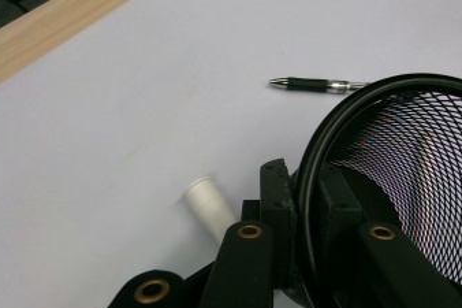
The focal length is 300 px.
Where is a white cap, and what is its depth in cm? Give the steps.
Position in the image: (202, 195)
Opposite edges: (197, 218), (224, 202)
Span in the image = √((224 - 197)² + (218 - 202)²) = 31 px
Actual span ≈ 2.3 cm
Distance from the camera = focal length × actual span / span in the image = 300 × 2.3 / 31 = 22.3 cm
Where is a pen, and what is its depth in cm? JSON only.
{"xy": [291, 84], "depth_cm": 27.8}
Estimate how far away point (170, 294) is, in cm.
5.7
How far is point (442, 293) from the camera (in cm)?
5.3
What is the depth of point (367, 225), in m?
0.076
